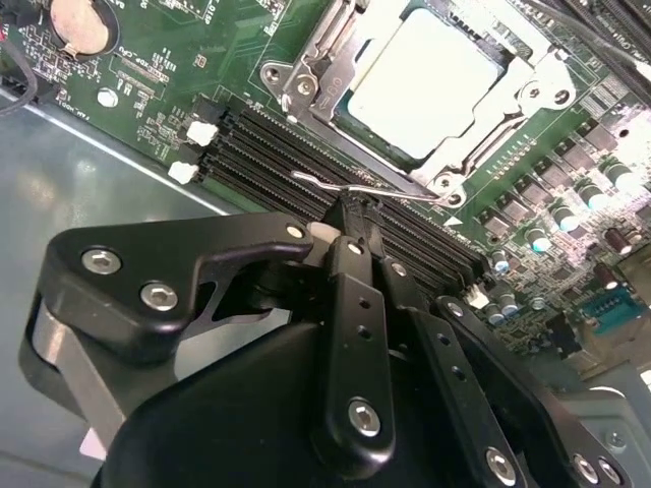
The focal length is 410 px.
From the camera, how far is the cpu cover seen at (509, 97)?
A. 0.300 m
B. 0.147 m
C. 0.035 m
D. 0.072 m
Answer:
B.
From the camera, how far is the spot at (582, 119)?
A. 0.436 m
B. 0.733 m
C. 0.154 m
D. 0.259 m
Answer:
C.
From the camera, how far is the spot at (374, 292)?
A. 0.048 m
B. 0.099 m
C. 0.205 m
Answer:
B.
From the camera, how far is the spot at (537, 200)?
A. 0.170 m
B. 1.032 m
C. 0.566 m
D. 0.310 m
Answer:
A.
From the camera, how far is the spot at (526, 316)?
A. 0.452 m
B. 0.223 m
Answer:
B.
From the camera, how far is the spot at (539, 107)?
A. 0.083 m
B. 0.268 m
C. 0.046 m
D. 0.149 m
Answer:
D.
